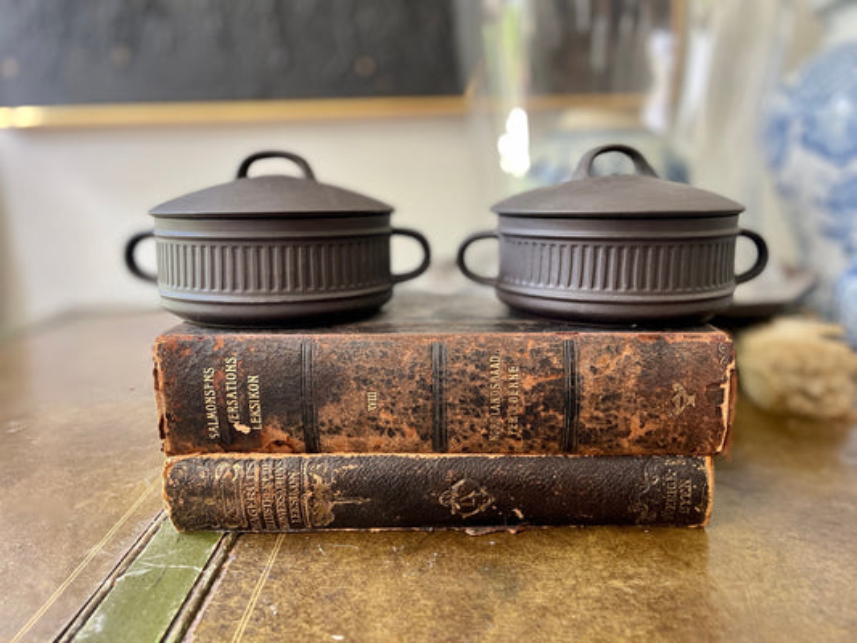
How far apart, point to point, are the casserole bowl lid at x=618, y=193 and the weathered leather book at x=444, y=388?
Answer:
11.3 cm.
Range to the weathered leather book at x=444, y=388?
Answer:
41.2 cm.
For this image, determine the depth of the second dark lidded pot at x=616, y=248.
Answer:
40.6 cm.
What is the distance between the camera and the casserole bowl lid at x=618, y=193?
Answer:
40.7 cm.
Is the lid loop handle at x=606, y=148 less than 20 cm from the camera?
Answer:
No.
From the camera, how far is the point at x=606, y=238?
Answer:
40.5 cm.
